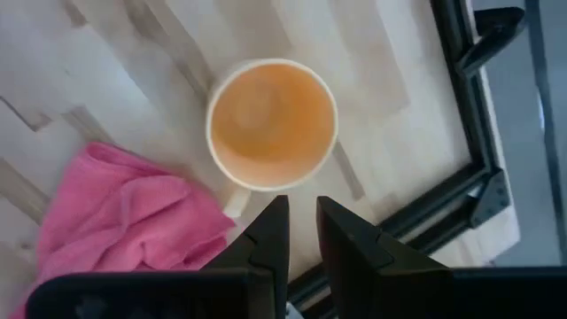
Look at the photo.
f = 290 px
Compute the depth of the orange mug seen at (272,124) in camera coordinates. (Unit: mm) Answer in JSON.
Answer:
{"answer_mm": 275}
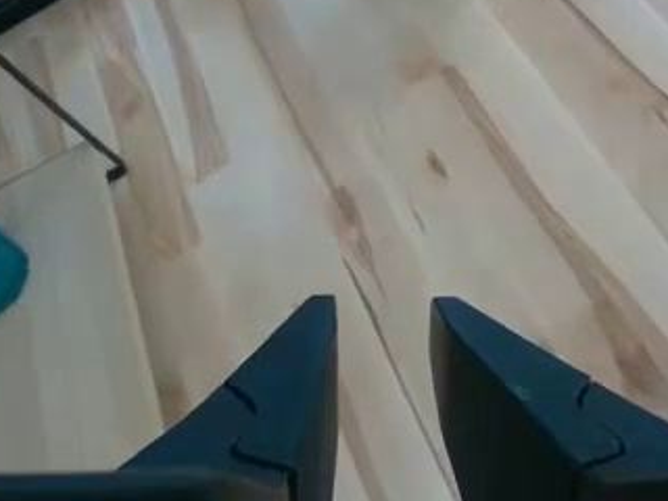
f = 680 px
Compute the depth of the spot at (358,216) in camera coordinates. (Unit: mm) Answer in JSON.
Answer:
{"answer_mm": 462}
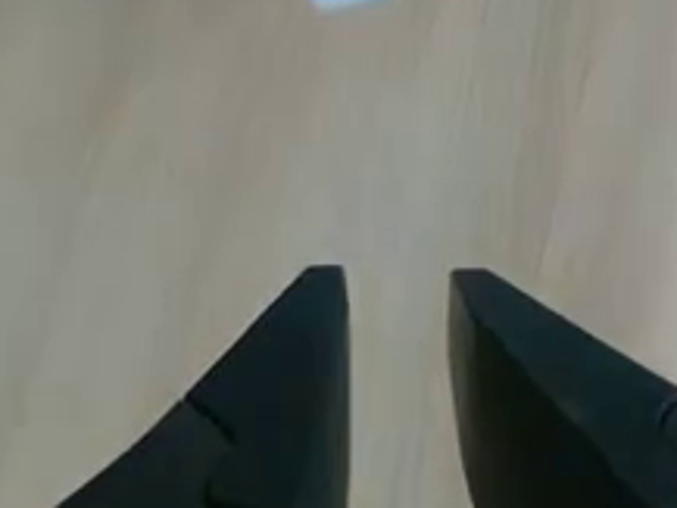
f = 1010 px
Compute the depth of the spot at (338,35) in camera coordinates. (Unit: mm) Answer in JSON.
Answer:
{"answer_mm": 288}
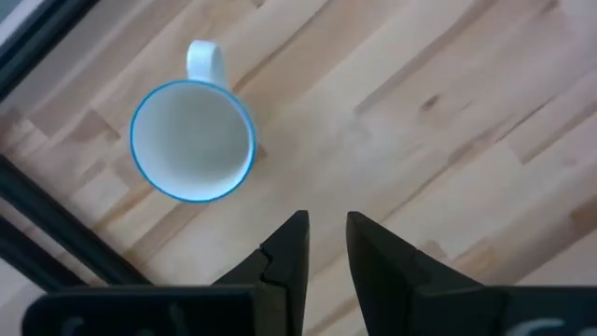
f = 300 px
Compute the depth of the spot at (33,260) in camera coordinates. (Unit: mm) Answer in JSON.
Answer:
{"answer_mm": 322}
